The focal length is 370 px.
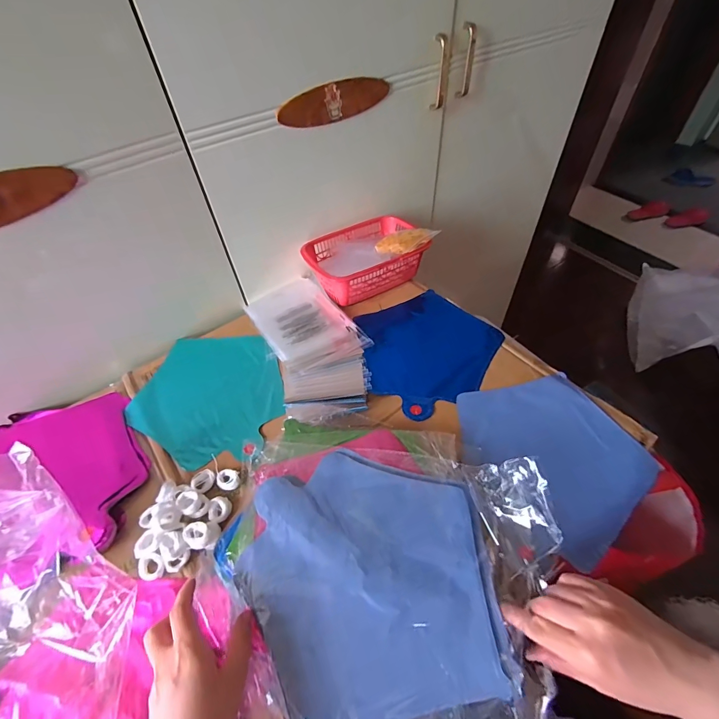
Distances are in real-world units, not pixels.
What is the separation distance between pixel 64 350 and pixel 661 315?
6.367 feet

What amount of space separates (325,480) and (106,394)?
1.314ft

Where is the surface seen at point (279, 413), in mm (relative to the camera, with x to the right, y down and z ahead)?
(-115, 78, 530)

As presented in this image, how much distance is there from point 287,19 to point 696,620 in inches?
48.93

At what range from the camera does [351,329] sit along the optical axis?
2.012ft

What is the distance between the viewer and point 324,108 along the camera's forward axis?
0.550 meters

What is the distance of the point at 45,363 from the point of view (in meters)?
0.674

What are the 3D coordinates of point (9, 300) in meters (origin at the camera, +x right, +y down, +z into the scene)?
(-0.599, -0.101, 0.634)

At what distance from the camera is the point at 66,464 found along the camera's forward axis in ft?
1.568

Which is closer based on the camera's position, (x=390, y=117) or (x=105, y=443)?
(x=105, y=443)

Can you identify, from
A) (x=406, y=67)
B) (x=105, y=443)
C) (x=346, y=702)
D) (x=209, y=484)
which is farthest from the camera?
(x=406, y=67)

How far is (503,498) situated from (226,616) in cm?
31.3

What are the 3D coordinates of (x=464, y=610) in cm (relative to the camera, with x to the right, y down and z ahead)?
(9.3, 22.1, 32.6)

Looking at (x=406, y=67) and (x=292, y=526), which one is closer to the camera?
(x=292, y=526)

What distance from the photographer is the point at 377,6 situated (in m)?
0.561

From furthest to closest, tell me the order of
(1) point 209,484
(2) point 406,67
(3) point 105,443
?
(2) point 406,67 > (3) point 105,443 > (1) point 209,484

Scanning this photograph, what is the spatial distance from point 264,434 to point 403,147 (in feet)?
1.826

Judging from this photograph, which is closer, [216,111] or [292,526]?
[292,526]

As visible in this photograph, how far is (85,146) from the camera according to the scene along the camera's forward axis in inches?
32.29

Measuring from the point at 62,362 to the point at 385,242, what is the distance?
650 millimetres

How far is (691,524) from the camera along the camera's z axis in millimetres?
594

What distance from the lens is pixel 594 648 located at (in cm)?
27.0

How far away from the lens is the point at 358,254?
2.345 feet
